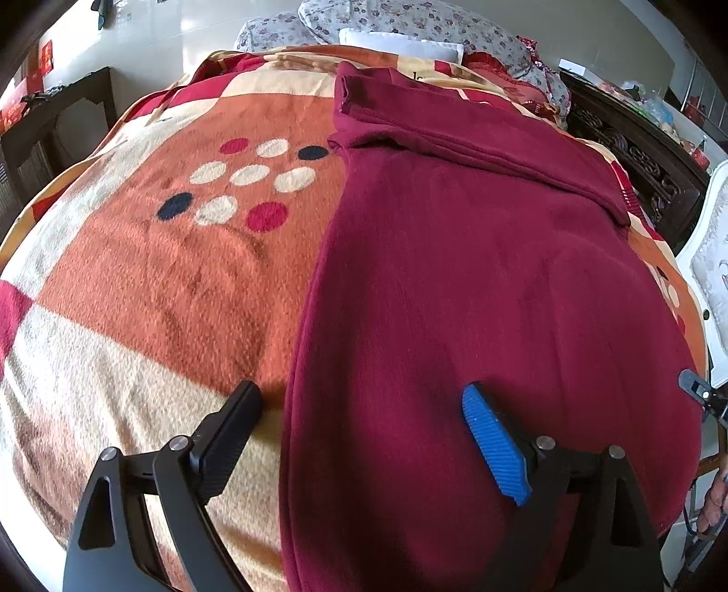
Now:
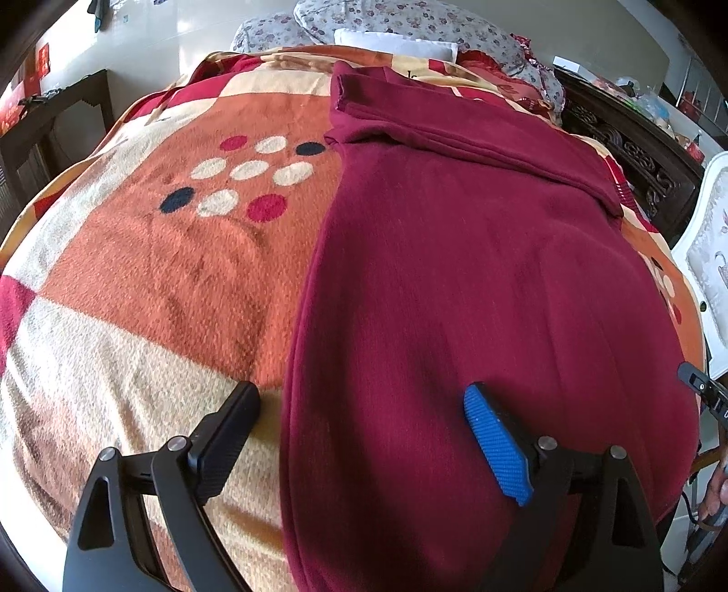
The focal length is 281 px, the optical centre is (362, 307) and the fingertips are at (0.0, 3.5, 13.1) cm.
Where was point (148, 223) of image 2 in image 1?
[145, 231]
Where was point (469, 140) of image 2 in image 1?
[476, 146]
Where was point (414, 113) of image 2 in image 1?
[419, 117]
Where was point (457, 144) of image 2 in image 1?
[464, 150]
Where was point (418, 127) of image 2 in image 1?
[424, 132]
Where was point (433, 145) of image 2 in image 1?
[439, 150]
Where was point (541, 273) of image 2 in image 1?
[546, 282]
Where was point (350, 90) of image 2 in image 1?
[354, 92]
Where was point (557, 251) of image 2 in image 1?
[563, 261]
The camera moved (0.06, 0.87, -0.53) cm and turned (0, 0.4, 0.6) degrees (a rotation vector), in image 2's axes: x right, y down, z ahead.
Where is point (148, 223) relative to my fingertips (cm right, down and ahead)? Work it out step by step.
Match in image 1: (145, 231)
Lens distortion: too large to triangulate
Depth: about 15.4 cm
Right of the camera: about -15.7 cm
Down from the camera: about -6.1 cm
From the fingertips = (right, down, depth) - fingertips = (-15.7, -6.1, 15.4) - (0.0, 3.5, 13.1) = (-15.7, -9.6, 2.3) cm
Between the fingers? no
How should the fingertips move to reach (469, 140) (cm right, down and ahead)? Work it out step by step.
Match in image 1: (476, 146)
Lens distortion: too large to triangulate
Depth: about 22.3 cm
Right of the camera: about 10.4 cm
Down from the camera: about -16.1 cm
From the fingertips = (right, down, depth) - fingertips = (10.4, -16.1, 22.3) - (0.0, 3.5, 13.1) = (10.4, -19.6, 9.2) cm
Between the fingers? no
